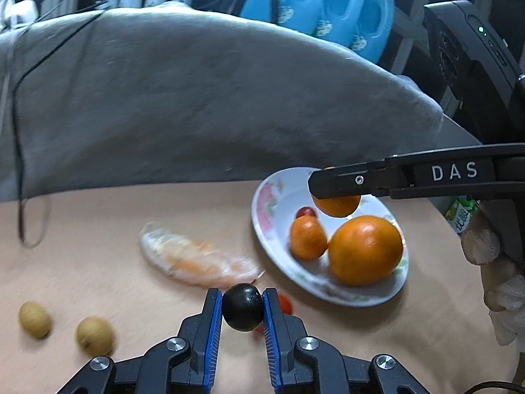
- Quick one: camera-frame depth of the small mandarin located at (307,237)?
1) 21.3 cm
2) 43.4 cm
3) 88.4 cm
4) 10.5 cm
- 1)
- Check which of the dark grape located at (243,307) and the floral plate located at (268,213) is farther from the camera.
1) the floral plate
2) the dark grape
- 1)
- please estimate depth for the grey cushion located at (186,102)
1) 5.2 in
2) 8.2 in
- 2)
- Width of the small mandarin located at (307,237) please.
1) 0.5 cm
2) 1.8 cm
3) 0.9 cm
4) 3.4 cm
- 4)
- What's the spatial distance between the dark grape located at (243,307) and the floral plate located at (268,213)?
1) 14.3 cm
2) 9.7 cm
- 1)
